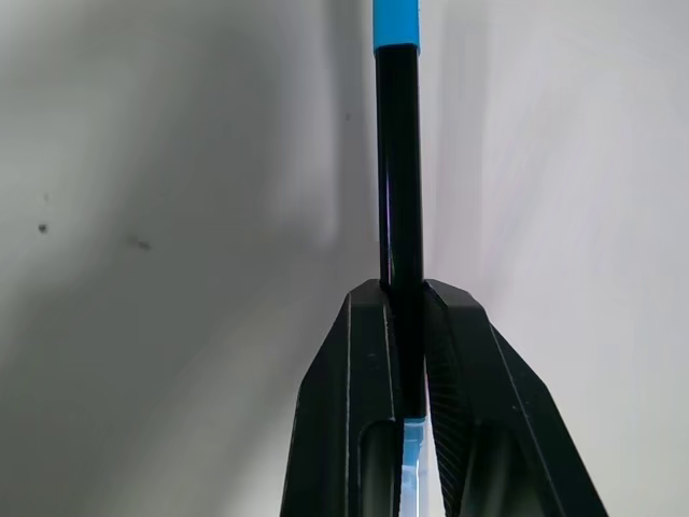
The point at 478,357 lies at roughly 0.068 m from the camera.
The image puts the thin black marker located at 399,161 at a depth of 0.092 m.
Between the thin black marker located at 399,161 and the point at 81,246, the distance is 0.094 m.
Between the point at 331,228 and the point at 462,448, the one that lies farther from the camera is the point at 331,228.
